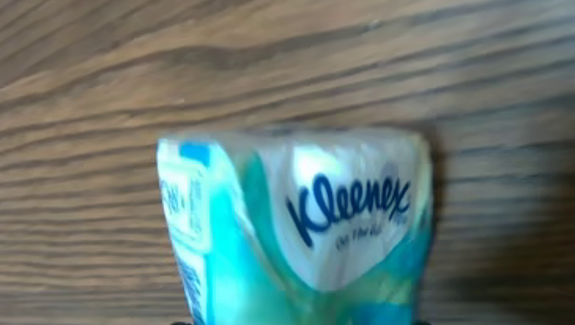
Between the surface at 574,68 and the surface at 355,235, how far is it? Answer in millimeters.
~54 mm
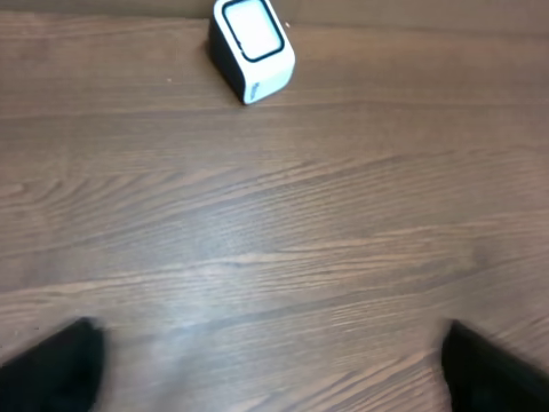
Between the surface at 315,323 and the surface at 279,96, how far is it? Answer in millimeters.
~332 mm
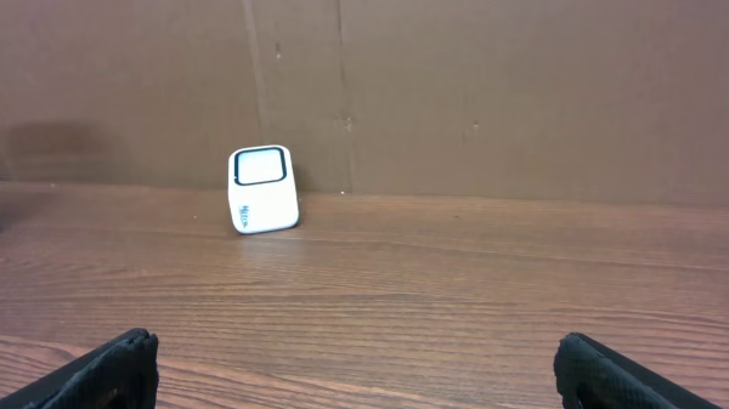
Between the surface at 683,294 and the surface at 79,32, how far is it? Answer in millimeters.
~922 mm
